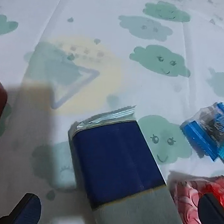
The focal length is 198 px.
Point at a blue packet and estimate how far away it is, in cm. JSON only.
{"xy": [121, 165], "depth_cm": 13.6}
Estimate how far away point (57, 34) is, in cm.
18.8
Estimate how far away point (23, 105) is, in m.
0.161
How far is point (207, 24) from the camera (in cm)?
24.1
